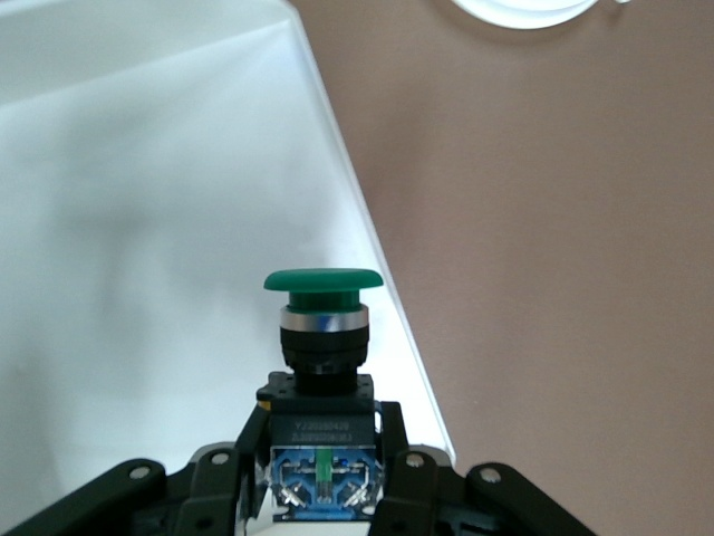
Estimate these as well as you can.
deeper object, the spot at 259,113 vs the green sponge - green sponge not visible
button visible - yes
